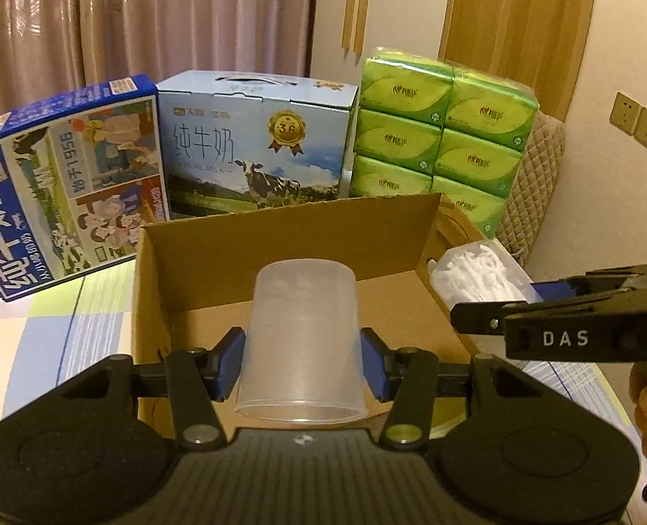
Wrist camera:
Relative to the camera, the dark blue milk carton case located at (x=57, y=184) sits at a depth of 29.2 centimetres.
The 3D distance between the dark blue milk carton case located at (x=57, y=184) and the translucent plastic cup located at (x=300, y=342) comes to 34.6 centimetres.
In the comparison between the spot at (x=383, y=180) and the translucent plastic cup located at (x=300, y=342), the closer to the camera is the translucent plastic cup located at (x=300, y=342).
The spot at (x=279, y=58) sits 120.2 centimetres from the camera.
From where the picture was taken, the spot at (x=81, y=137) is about 28.0 centimetres away.
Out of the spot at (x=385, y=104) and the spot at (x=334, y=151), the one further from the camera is the spot at (x=385, y=104).
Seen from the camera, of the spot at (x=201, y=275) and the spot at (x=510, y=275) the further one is the spot at (x=201, y=275).
